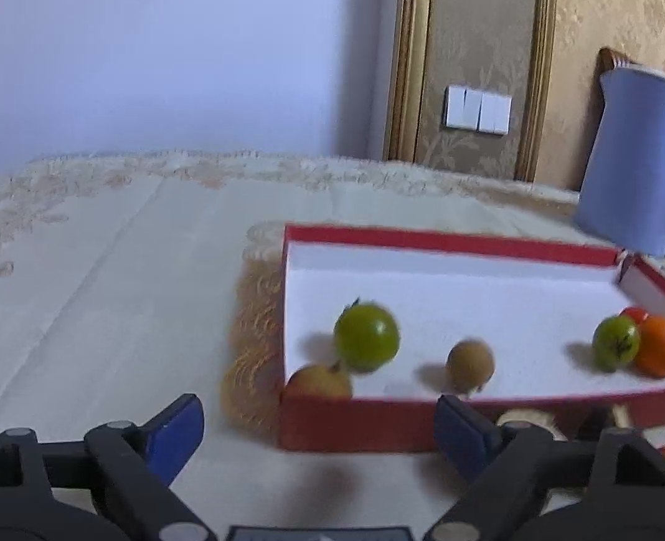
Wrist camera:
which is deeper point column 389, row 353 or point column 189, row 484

Point column 389, row 353 lies farther out.

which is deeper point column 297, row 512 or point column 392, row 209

Point column 392, row 209 lies farther out.

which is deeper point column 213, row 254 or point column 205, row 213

Point column 205, row 213 lies farther out.

